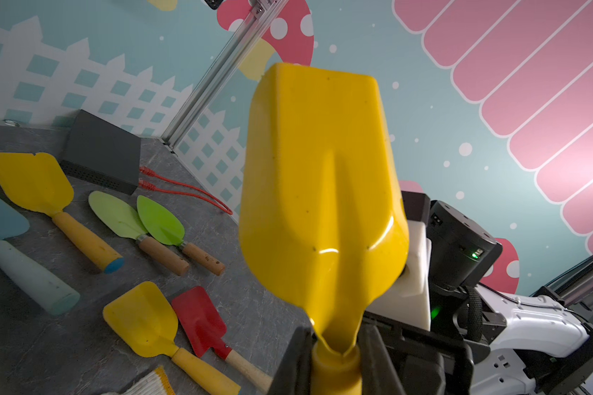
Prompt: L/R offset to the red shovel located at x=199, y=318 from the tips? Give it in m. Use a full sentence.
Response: Measured left/right from the fingertips, the red shovel located at x=199, y=318 sits 0.216 m to the left.

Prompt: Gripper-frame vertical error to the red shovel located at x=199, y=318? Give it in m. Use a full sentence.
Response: In gripper coordinates, the vertical correction needed to align with the red shovel located at x=199, y=318 is 0.238 m down.

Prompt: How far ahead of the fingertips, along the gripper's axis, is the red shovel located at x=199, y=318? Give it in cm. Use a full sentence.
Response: Along the gripper's pointing direction, the red shovel located at x=199, y=318 lies ahead of the fingertips by 20.7 cm.

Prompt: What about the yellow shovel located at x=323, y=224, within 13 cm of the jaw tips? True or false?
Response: true

